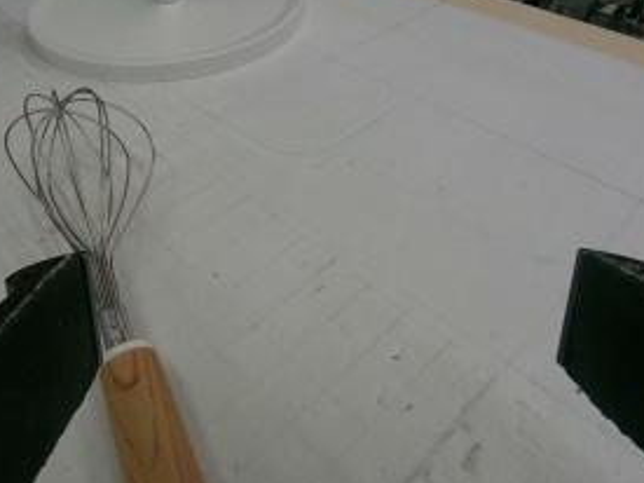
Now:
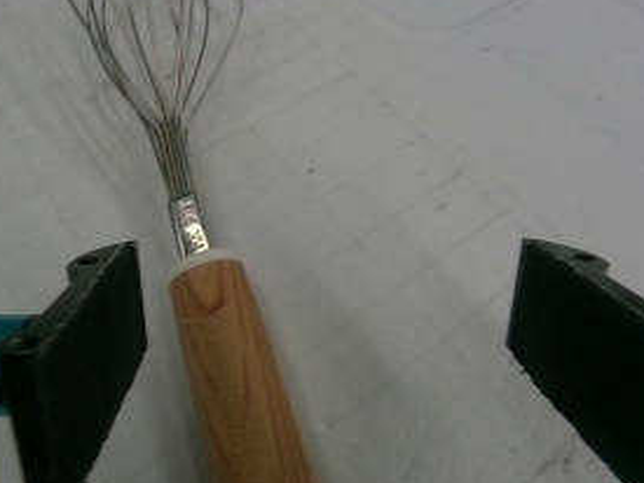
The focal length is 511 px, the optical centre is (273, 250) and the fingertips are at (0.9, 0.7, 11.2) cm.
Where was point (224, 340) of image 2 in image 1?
[138, 408]
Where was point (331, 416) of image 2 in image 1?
[236, 464]
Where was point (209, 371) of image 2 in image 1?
[127, 433]
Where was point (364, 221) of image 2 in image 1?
[259, 308]
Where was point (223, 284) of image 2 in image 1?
[137, 366]
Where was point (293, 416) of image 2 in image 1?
[197, 461]
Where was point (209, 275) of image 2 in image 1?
[127, 361]
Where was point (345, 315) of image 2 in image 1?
[245, 383]
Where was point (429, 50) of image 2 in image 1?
[307, 171]
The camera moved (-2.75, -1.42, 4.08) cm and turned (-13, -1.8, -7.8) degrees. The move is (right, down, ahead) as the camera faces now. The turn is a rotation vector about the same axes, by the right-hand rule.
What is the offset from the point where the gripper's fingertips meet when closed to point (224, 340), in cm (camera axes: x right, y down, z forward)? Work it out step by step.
Match in image 1: (138, 408)
Lens distortion: small
Corrected for the turn = (138, 408) rotated by (13, 1.8, 7.8) degrees = (148, 269)
Parallax in x = 148 - 224 = -76 px
Pixels from centre = 148 - 273 = -125 px
Depth = (focal length * move right - pixels from centre * move ahead) / parallax = (511 * (-2.75) - (-125) * 4.08) / (-76) = (-1405.25 - (-510)) / (-76) = -895.25 / (-76) = 11.8 cm
Right of the camera = (x - centre x) * depth / focal length = (224 - 273) * 11.8 / 511 = -1.1 cm
Down from the camera = (y - centre y) * depth / focal length = (340 - 250) * 11.8 / 511 = 2.1 cm
Offset = (right, down, depth) - fingertips = (-1.1, 2.1, 11.8) - (0.9, 0.7, 11.2) = (-2.0, 1.4, 0.6) cm
Would the fingertips close on that exact spot? maybe
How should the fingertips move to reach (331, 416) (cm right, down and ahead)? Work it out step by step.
Match in image 1: (236, 464)
Lens distortion: small
Corrected for the turn = (236, 464) rotated by (13, 1.8, 7.8) degrees = (235, 332)
Parallax in x = 235 - 331 = -96 px
Pixels from centre = 235 - 273 = -38 px
Depth = (focal length * move right - pixels from centre * move ahead) / parallax = (511 * (-2.75) - (-38) * 4.08) / (-96) = (-1405.25 - (-155.04)) / (-96) = -1250.21 / (-96) = 13.0 cm
Right of the camera = (x - centre x) * depth / focal length = (331 - 273) * 13.0 / 511 = 1.5 cm
Down from the camera = (y - centre y) * depth / focal length = (416 - 250) * 13.0 / 511 = 4.2 cm
Offset = (right, down, depth) - fingertips = (1.5, 4.2, 13.0) - (0.9, 0.7, 11.2) = (0.6, 3.5, 1.8) cm
Would the fingertips close on that exact spot? no
